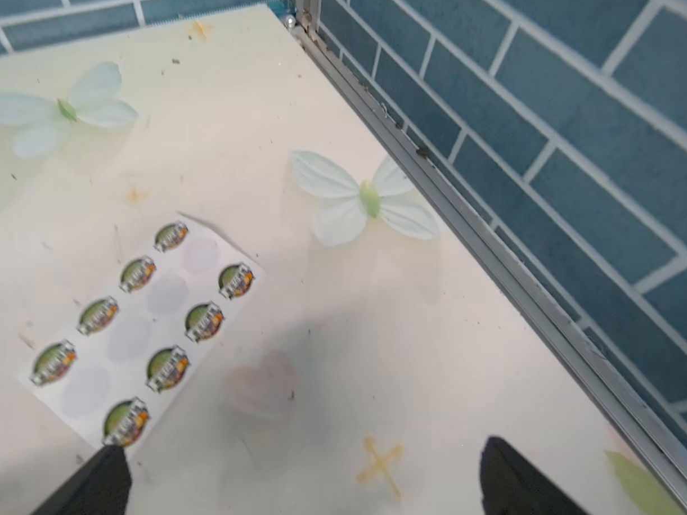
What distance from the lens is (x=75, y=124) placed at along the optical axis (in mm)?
269

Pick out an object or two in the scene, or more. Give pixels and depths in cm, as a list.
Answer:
- sticker sheet [144, 334]: 19.9 cm

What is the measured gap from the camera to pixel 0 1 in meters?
0.266

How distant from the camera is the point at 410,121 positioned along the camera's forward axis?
0.366 meters

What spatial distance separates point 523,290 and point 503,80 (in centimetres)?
13.4

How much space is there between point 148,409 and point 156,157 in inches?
6.63

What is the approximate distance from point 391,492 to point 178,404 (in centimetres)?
11.0

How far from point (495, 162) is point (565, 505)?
25.6cm

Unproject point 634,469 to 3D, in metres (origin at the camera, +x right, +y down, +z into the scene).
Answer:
(0.148, 0.101, 0.223)

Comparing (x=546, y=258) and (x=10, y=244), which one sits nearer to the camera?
(x=10, y=244)

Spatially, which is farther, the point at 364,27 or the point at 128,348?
the point at 364,27

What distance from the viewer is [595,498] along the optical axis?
0.210 meters

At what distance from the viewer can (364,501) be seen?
183 millimetres

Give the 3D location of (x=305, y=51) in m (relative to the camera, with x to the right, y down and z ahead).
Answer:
(-0.040, -0.196, 0.376)

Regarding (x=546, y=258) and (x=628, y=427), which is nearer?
(x=628, y=427)

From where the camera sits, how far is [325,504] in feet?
0.588

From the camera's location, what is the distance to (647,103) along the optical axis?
8.04 inches

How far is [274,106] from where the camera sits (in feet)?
1.039
